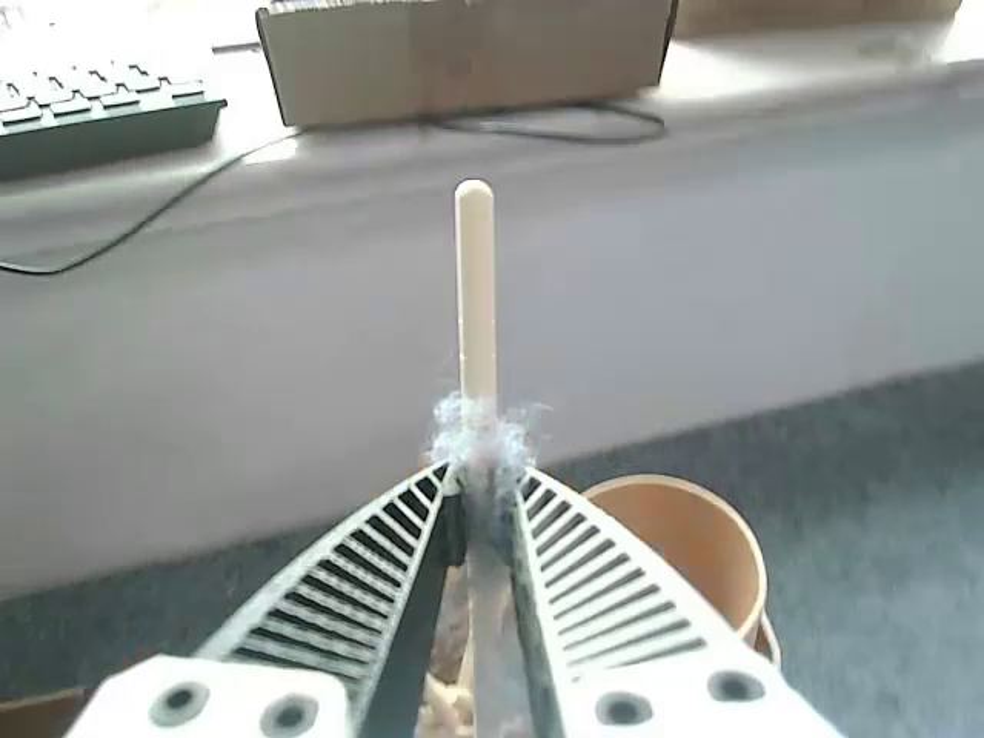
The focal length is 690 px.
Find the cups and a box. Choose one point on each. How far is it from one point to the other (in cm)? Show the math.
Cups: pixel (688, 541), depth ≈ 26.9 cm
Box: pixel (463, 53), depth ≈ 30.8 cm
Offset across the image ≈ 22.4 cm
Depth offset = 30.8 − 26.9 = 3.9 cm
Distance = √(offset across the image² + depth offset²) = √(22.4² + 3.9²) = 22.7 cm
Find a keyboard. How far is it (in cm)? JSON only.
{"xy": [93, 105], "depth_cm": 29.4}
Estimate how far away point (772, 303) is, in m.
0.493
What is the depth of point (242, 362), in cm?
40.9
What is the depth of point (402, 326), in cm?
42.2
